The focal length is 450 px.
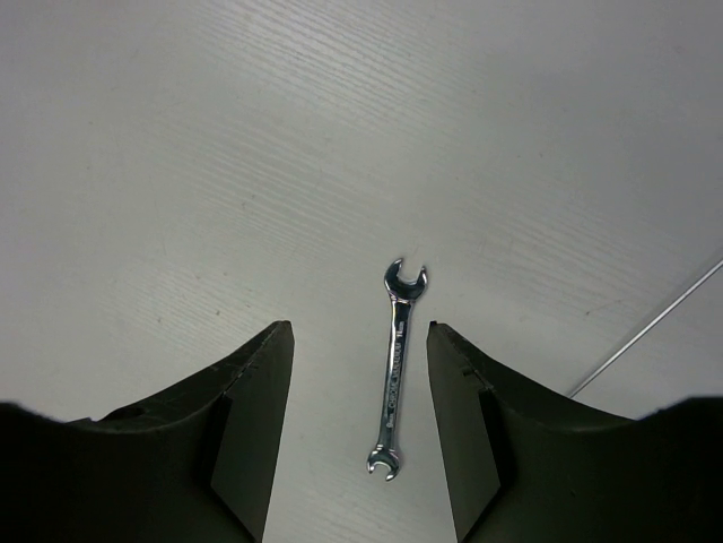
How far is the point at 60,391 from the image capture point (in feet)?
0.96

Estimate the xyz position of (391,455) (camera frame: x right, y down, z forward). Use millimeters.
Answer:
(20, 112, 268)

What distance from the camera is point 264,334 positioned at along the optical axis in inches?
5.11

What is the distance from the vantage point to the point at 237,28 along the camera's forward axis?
0.804ft

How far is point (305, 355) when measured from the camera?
267 millimetres

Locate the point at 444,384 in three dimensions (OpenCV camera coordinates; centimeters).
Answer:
(2.3, 3.0, 11.8)

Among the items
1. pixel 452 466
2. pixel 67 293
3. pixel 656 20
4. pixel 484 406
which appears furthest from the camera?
pixel 67 293

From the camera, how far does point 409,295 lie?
253 millimetres

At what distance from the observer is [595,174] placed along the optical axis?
0.765 feet

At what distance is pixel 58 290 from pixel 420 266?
0.23 meters

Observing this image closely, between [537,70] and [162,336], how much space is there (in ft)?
0.87

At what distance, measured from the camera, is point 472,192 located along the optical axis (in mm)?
242

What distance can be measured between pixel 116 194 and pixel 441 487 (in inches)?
10.41

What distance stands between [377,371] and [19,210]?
9.64 inches

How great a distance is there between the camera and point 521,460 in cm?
6.0

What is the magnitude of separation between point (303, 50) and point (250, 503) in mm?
225

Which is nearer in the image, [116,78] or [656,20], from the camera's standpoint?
[656,20]

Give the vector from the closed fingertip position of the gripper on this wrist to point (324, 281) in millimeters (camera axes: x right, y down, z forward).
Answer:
(-19, -14, 110)

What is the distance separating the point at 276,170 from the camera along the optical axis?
25.4 cm

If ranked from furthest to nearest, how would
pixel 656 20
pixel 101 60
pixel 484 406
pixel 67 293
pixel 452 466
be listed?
pixel 67 293 → pixel 101 60 → pixel 656 20 → pixel 452 466 → pixel 484 406

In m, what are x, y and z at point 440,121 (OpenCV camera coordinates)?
(0.044, -0.080, 0.239)

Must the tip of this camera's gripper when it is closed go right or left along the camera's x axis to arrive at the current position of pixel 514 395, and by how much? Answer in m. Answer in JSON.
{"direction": "right", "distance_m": 0.029}

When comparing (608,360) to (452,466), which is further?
(608,360)

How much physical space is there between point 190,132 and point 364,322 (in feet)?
0.49

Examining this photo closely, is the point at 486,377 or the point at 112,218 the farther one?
the point at 112,218

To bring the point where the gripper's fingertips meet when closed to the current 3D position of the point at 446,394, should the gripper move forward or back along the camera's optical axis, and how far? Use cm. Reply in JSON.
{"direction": "back", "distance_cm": 3.4}

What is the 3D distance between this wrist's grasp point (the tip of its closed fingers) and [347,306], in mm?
111
